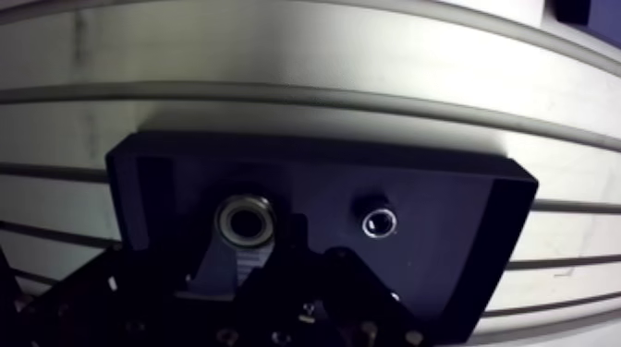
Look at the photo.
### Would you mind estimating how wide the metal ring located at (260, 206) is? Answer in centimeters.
about 3.0 centimetres

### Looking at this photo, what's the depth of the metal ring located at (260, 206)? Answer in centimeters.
about 17.1 centimetres

